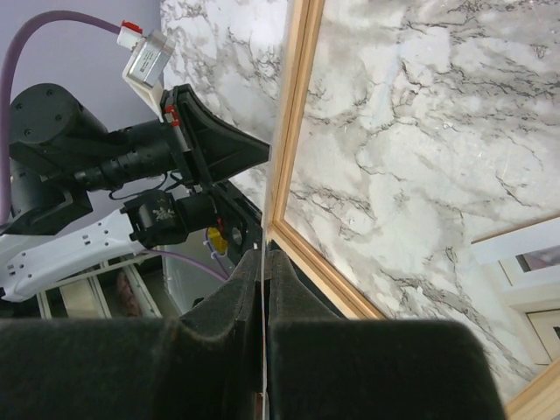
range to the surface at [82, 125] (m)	0.297
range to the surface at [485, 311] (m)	0.266
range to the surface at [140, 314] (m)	2.726
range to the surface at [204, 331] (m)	0.066
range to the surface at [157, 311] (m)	2.497
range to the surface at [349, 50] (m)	0.305
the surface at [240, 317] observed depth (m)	0.077
